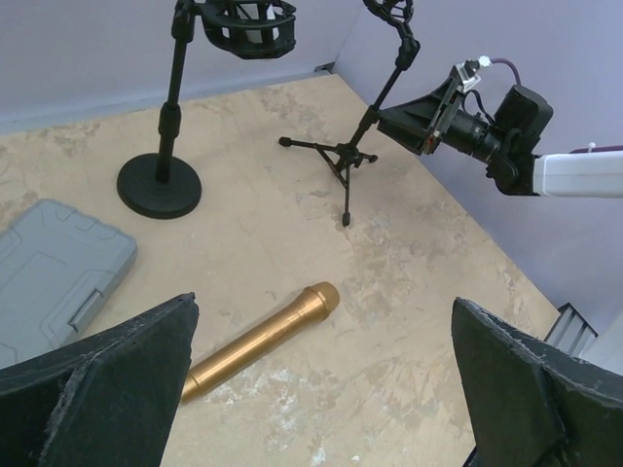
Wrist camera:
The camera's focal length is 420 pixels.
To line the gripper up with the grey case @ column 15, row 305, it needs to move 31 cm left.
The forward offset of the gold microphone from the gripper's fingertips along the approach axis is 22 cm.
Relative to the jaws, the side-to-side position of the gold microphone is 3 cm left.
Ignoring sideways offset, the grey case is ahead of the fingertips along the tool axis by 13 cm.
